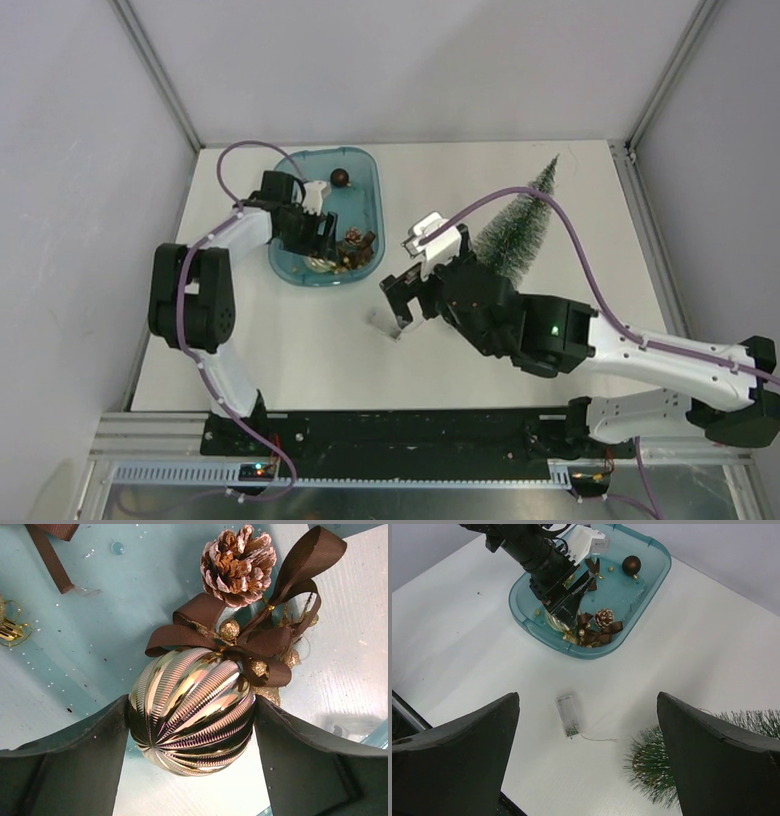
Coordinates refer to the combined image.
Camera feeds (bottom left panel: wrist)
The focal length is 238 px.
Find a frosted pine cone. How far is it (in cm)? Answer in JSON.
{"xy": [237, 563], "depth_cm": 13.4}
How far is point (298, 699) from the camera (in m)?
0.23
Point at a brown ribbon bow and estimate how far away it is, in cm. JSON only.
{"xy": [267, 640], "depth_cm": 16.0}
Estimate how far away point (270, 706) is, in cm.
12.0
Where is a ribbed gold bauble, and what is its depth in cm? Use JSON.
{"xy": [191, 725], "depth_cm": 11.0}
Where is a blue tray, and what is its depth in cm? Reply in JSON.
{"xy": [91, 645], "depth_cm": 15.7}
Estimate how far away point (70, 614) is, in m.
0.15
